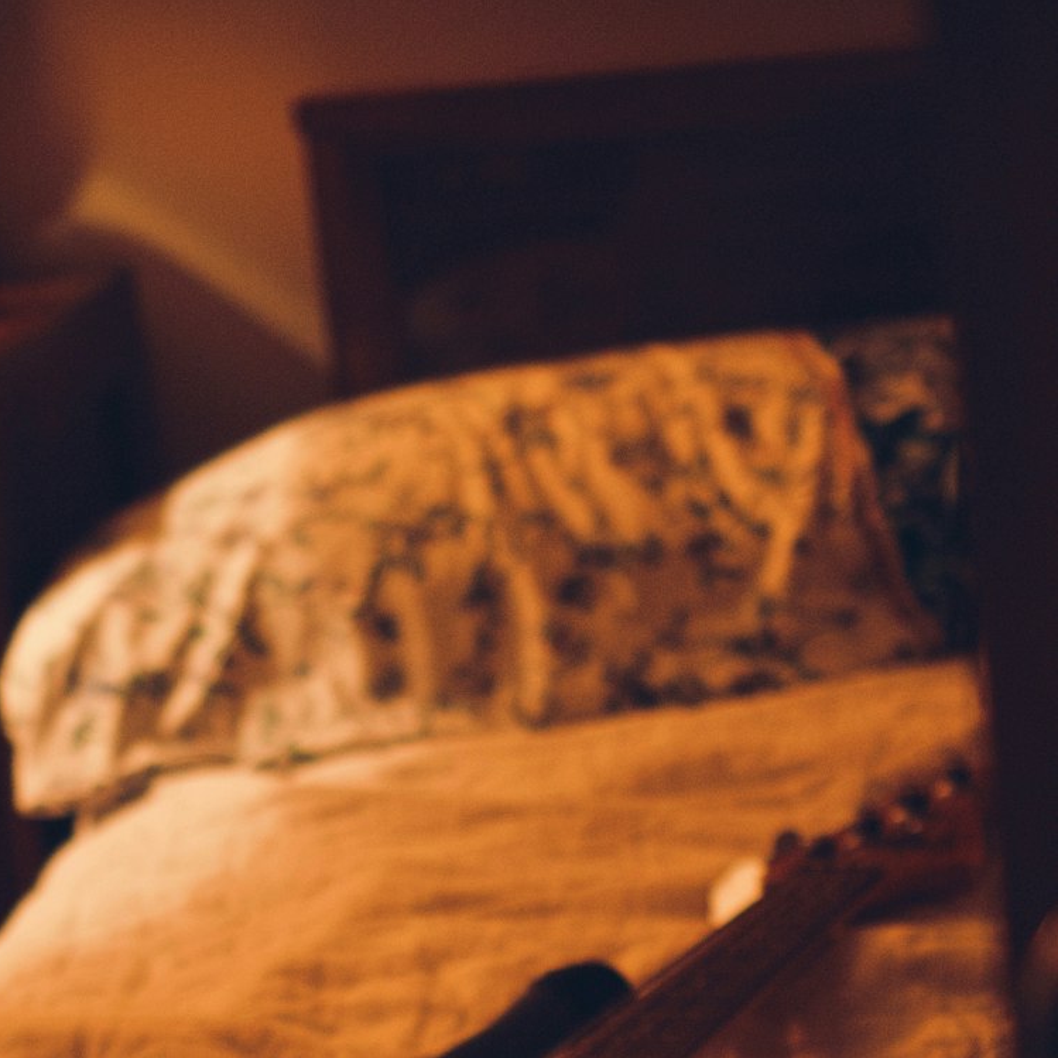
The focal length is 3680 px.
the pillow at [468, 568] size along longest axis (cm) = 76.2
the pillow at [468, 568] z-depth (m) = 3.148
